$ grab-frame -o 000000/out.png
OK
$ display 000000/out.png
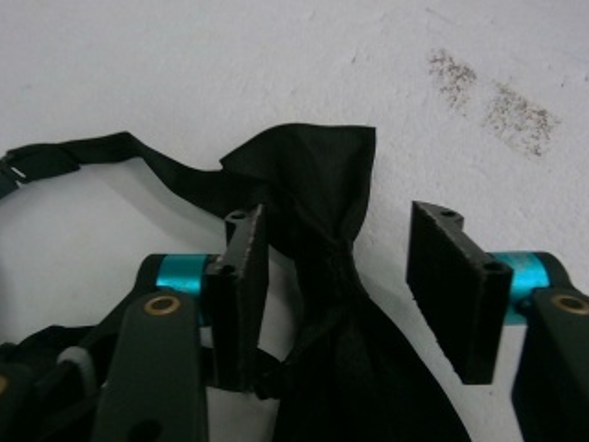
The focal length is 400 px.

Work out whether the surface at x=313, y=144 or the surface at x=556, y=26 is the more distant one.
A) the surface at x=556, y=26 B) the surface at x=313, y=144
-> A)
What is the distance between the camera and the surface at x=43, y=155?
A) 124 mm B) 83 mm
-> A)
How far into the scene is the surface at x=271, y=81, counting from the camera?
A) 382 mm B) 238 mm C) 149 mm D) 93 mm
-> C)
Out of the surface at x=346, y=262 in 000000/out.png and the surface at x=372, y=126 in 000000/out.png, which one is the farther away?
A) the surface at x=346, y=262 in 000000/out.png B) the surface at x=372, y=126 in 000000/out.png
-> B)
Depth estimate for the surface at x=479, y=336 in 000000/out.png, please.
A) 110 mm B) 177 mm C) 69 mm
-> C)
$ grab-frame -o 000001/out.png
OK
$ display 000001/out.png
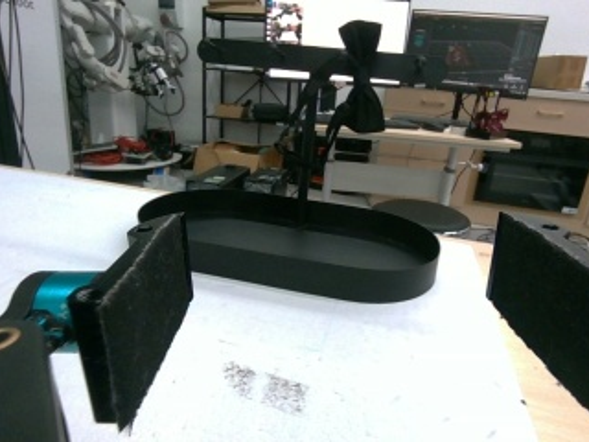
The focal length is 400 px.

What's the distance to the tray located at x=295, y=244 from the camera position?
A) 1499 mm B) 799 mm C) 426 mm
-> C)
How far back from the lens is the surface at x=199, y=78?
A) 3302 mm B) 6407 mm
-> A)
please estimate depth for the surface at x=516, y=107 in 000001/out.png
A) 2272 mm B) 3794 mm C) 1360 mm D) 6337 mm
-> A)
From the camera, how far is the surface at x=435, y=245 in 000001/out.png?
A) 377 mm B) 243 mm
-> A)
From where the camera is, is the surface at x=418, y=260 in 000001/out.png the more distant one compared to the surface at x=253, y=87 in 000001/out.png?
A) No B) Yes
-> A)
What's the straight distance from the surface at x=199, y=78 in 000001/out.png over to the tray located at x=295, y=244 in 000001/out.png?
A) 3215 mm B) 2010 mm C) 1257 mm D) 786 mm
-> A)
